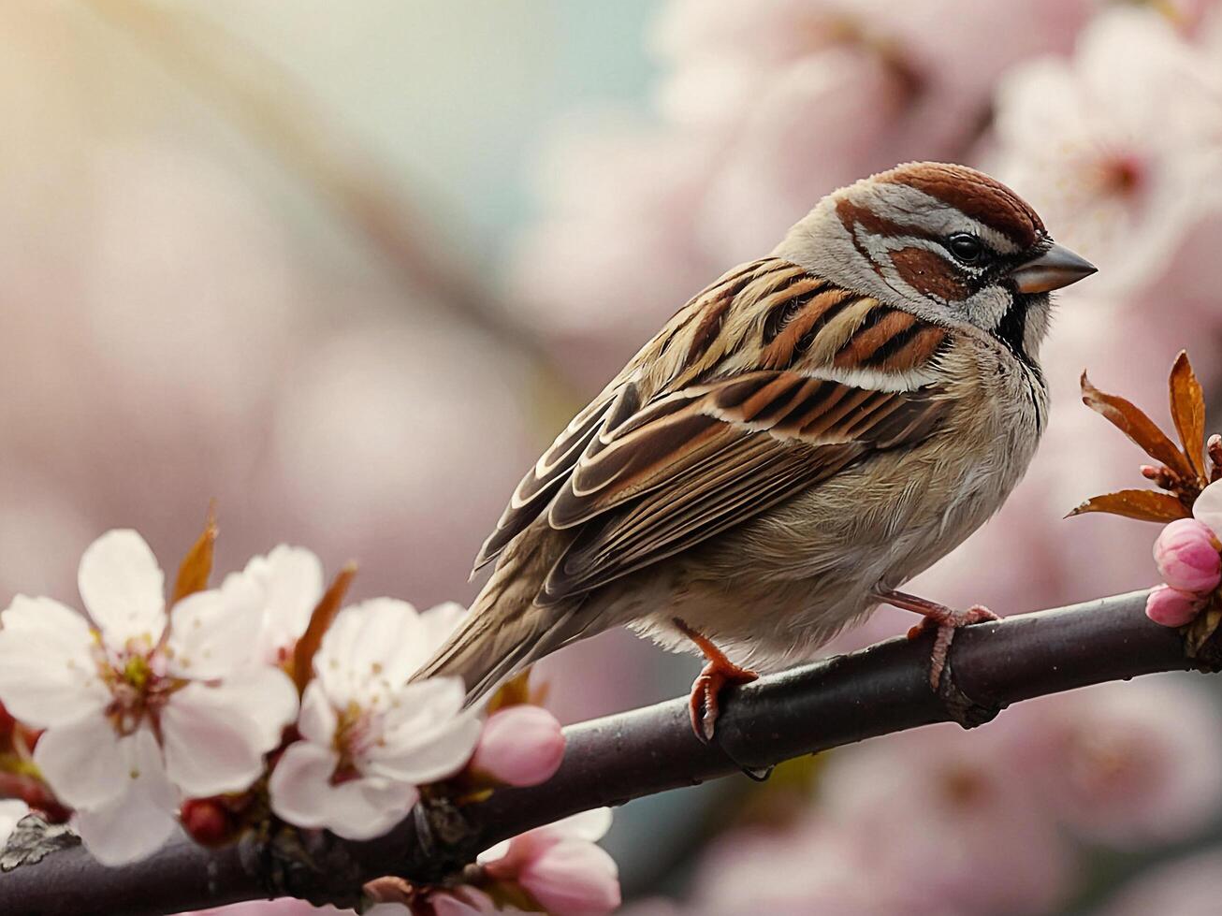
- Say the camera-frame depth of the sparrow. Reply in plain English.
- Approximately 40.6 centimeters.
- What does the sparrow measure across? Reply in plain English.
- Maybe 7.0 centimeters.
